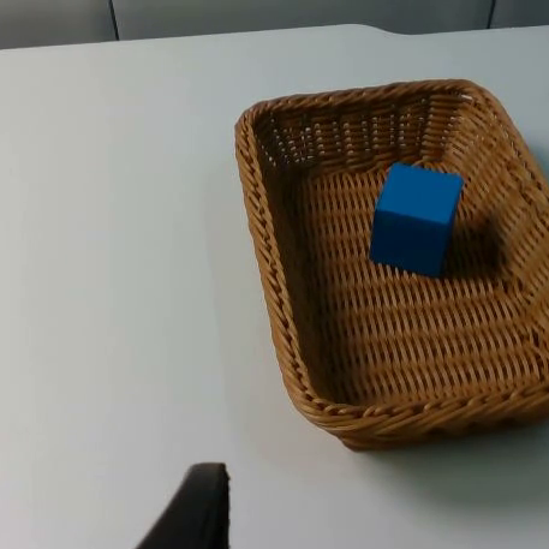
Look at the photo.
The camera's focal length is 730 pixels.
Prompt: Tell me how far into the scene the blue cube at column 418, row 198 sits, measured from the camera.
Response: ~48.4 centimetres

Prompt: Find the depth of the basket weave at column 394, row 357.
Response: ~46.6 centimetres

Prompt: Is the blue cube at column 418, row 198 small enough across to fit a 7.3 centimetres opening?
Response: yes

